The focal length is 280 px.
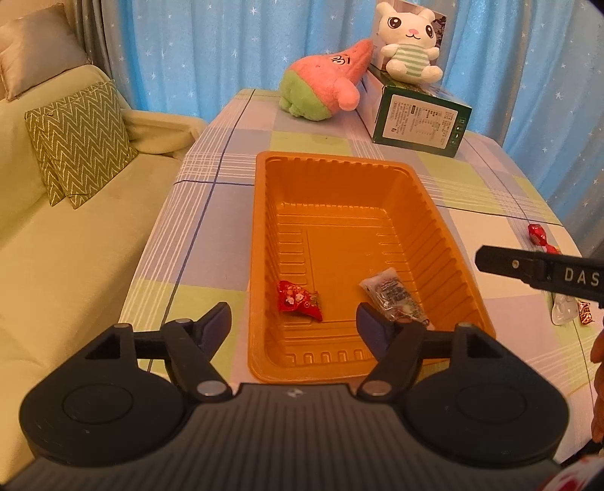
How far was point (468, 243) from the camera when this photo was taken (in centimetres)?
36.5

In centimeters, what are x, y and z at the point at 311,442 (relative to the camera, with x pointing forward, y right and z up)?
(4.4, 0.3, -3.9)

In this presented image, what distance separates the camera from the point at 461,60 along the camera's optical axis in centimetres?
64.0

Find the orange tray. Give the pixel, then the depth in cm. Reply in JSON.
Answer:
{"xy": [261, 242], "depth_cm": 24.4}

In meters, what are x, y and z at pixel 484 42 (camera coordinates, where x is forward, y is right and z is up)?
(0.557, 0.587, 0.607)

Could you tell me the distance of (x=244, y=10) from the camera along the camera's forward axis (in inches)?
27.02

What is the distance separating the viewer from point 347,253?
32.9 centimetres

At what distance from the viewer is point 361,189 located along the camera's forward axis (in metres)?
0.373

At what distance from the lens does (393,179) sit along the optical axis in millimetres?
366

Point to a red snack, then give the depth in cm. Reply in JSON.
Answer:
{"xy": [298, 300], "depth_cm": 25.4}

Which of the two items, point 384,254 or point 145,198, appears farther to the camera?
point 145,198

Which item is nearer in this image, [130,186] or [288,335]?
[288,335]

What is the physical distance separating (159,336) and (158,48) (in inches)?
48.62

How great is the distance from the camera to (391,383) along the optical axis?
6.1 centimetres

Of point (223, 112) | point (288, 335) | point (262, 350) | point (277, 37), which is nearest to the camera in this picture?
point (262, 350)

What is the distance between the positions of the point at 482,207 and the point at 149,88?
1.306m

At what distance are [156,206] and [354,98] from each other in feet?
2.232

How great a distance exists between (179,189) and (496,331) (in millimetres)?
470

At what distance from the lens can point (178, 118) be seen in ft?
3.077
